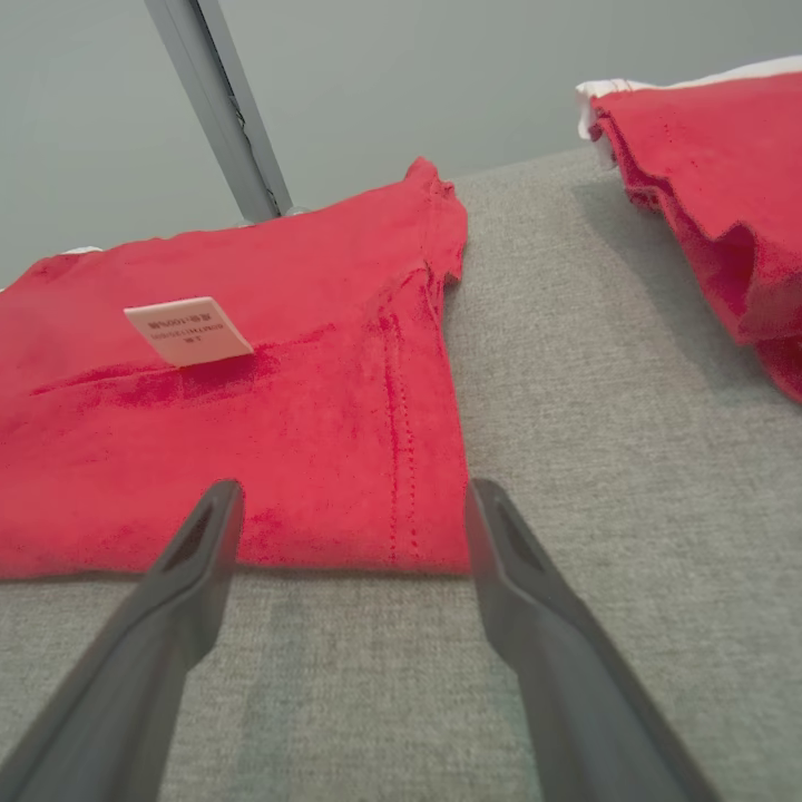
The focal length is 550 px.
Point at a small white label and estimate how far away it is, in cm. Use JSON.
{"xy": [186, 331], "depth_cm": 16.9}
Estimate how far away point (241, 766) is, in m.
0.10
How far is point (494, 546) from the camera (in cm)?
8.5
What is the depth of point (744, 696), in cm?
9.0
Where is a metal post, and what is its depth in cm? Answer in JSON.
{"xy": [221, 106], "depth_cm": 56.8}
